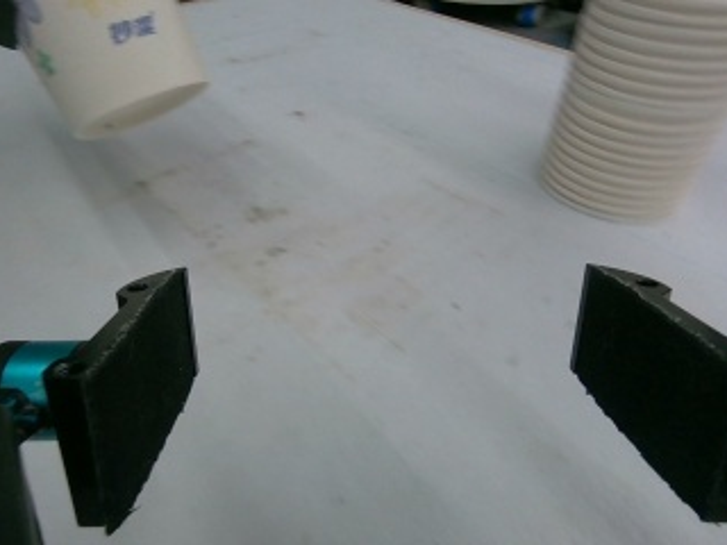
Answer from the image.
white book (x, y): not in the image
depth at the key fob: not in this picture
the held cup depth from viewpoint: 17 centimetres
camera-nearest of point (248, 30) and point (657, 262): point (657, 262)
